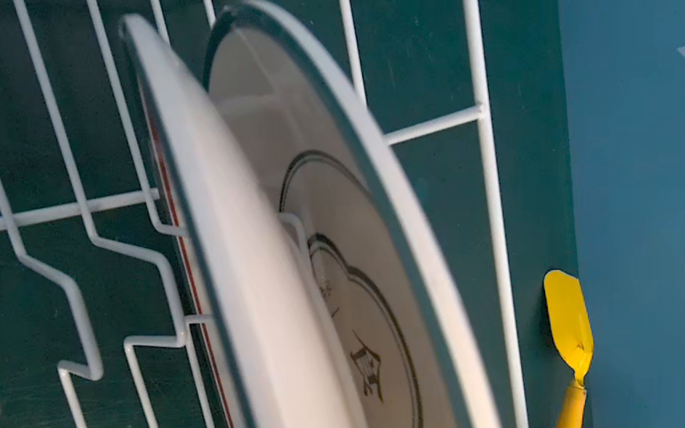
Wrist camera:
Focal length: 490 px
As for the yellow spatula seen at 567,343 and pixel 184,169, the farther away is the yellow spatula seen at 567,343.
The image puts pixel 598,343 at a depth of 571 millimeters.
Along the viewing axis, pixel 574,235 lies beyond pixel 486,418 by 456 millimeters.
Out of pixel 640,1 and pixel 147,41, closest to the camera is pixel 147,41.
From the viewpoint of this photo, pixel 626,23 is 529 millimeters away.
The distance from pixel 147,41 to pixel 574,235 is 508 millimeters.
